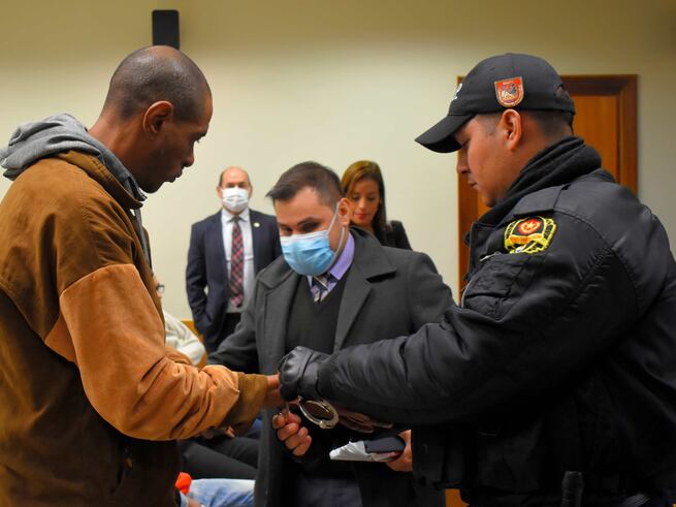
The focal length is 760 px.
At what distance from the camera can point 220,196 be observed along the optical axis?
516 cm

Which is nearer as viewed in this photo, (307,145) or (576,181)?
(576,181)

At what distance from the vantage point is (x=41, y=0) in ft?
17.5

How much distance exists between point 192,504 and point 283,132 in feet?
12.4

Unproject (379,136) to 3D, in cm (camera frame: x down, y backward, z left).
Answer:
(-84, -547, -30)

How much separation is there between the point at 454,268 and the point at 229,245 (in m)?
1.63

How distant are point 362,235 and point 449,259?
10.5 ft

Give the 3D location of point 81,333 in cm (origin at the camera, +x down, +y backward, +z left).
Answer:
(13, -126, 43)

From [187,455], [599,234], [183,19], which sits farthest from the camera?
[183,19]

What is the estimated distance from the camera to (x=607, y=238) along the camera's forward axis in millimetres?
1293

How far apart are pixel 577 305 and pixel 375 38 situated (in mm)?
4469

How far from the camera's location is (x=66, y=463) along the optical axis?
4.44 ft

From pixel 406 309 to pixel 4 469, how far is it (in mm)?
1163

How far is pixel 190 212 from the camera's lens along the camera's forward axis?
17.9 ft

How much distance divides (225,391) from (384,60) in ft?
14.2

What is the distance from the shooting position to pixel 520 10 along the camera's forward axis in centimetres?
547

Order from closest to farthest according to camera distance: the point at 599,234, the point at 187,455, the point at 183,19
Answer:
the point at 599,234
the point at 187,455
the point at 183,19

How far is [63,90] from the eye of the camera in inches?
212

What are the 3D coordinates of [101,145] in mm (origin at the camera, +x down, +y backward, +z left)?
(-210, -1459, 457)

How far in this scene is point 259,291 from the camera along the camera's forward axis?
236 centimetres

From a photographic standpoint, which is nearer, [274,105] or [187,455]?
[187,455]

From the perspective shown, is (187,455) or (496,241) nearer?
(496,241)

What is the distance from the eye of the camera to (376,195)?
4.50 m
